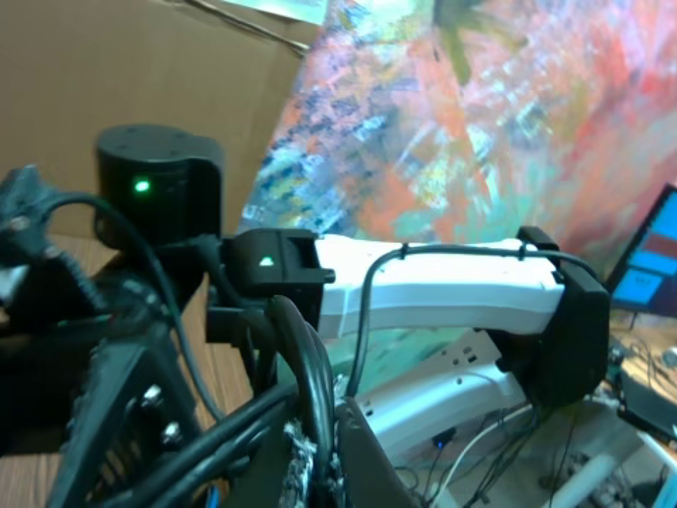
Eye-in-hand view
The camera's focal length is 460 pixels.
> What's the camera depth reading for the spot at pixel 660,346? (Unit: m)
1.685 metres
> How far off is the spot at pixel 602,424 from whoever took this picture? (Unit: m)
1.381 metres
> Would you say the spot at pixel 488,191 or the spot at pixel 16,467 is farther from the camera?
the spot at pixel 488,191
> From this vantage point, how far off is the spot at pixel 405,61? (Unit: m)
0.844 metres
